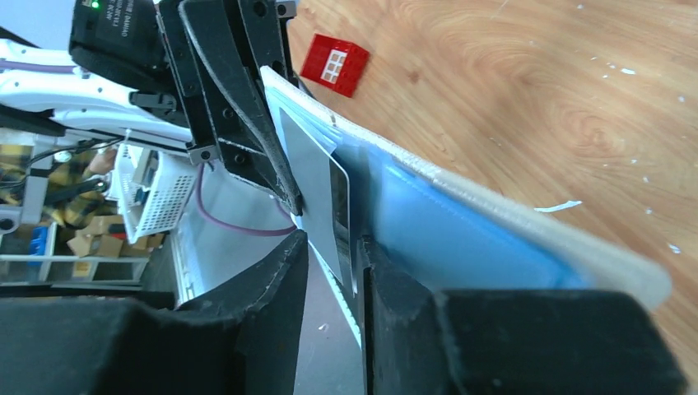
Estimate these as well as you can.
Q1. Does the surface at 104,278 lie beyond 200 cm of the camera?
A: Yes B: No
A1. A: Yes

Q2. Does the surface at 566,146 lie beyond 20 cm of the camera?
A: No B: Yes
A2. B: Yes

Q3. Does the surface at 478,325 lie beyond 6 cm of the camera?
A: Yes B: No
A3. B: No

